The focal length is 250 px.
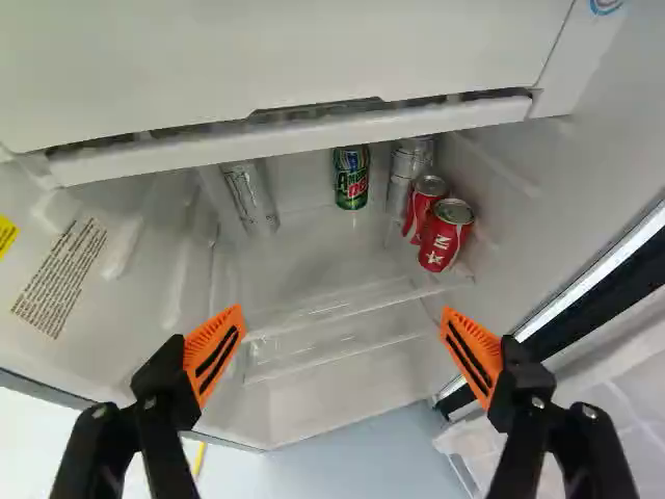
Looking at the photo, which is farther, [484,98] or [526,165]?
[526,165]

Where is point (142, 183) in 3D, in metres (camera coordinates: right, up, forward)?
(-0.209, 0.081, 0.254)

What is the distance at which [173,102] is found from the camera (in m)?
0.125

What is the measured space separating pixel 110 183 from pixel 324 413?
59.7cm

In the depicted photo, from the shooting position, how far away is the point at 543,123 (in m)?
0.228

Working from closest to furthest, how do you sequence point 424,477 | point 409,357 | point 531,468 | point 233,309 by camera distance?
1. point 531,468
2. point 233,309
3. point 424,477
4. point 409,357

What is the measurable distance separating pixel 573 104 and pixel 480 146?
11.1 cm

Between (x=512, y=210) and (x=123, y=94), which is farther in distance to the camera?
(x=512, y=210)

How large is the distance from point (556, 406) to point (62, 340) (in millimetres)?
265

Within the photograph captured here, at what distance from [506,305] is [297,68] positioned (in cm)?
35.2

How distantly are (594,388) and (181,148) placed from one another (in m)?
0.345

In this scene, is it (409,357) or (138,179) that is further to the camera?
(409,357)

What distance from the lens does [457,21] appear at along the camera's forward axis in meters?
0.133

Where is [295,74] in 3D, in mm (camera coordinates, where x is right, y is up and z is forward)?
(-26, 101, 132)

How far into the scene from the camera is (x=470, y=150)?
1.060ft

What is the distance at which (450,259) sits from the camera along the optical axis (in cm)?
36.2

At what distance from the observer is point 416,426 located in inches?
22.86

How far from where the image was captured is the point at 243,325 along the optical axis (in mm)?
182

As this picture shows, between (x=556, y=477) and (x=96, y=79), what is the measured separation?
49.3cm

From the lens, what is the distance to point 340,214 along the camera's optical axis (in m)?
0.538

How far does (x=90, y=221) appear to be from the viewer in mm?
179

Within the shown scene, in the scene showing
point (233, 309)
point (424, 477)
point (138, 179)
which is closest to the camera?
point (233, 309)

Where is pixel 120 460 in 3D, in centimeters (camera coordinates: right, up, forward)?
(-9.5, -8.4, 10.0)
